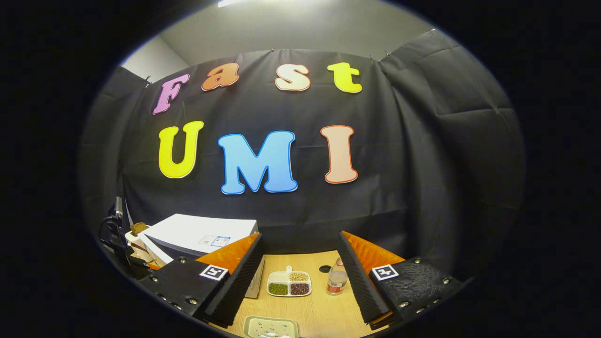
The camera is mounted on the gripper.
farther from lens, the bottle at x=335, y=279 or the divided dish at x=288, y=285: divided dish
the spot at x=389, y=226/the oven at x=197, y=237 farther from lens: spot at x=389, y=226
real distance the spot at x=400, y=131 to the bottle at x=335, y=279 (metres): 0.843
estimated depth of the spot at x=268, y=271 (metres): 0.475
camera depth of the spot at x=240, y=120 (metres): 0.624
